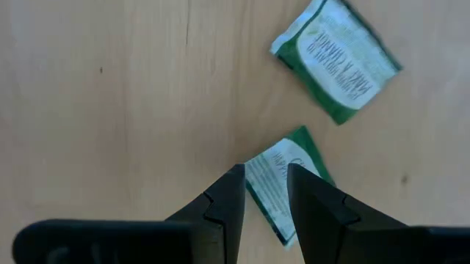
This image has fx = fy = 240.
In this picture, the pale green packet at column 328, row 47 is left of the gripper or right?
Should be right.

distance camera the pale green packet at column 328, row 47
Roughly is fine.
Depth: 4 inches.

